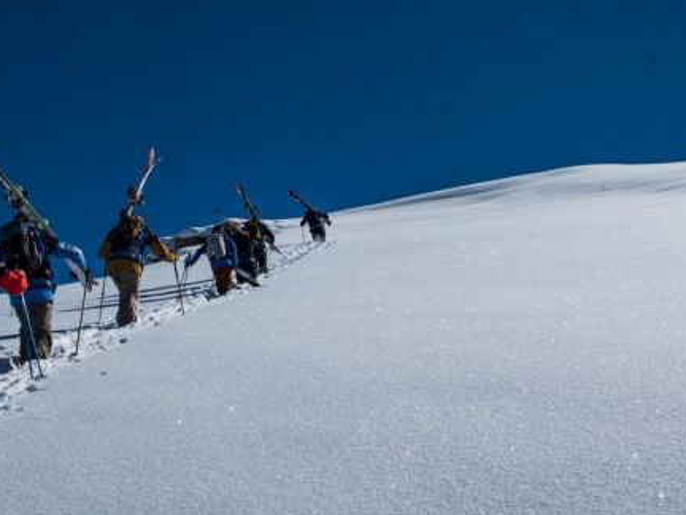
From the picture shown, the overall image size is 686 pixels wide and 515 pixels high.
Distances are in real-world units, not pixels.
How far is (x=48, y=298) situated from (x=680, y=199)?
19544mm

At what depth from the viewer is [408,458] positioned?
3.28 m

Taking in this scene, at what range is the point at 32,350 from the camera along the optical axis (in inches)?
271

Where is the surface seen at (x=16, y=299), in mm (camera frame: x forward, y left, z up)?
(6978, 3913, -555)

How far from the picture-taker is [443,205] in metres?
41.6

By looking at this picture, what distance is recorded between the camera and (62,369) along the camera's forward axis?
638 centimetres

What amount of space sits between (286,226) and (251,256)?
2213cm

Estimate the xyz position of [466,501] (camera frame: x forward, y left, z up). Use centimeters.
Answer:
(281, -39, -93)

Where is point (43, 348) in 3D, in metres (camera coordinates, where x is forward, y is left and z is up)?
(8.18, 4.15, -1.31)

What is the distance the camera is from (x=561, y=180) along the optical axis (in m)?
44.4

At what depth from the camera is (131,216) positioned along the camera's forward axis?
1149 centimetres

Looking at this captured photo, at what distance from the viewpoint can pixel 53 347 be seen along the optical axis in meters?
8.65

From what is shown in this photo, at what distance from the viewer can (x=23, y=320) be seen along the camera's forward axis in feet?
22.1

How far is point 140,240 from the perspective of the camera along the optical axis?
11754 mm
